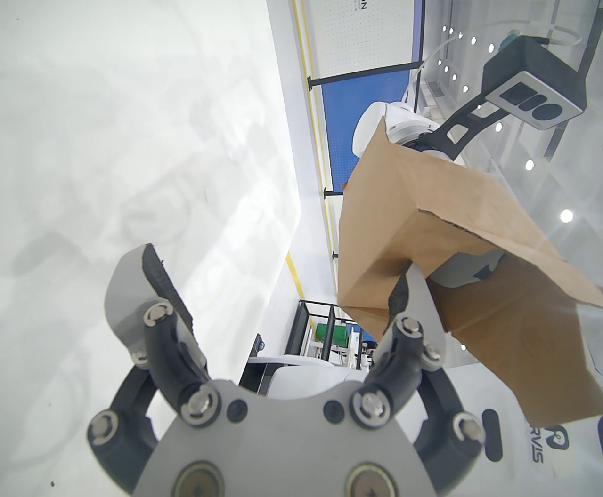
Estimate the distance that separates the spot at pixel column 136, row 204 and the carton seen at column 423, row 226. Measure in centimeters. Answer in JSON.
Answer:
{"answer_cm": 21.9}
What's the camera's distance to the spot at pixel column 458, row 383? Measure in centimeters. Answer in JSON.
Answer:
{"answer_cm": 37.3}
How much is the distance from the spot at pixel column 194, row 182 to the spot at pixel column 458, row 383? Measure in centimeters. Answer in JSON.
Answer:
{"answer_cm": 52.3}
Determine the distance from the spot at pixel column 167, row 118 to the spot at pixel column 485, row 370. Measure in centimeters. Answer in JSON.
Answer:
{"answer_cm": 58.6}
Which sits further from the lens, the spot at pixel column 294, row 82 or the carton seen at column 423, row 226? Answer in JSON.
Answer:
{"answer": "spot at pixel column 294, row 82"}
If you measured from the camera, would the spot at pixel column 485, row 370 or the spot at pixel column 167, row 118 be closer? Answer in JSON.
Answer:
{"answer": "spot at pixel column 167, row 118"}
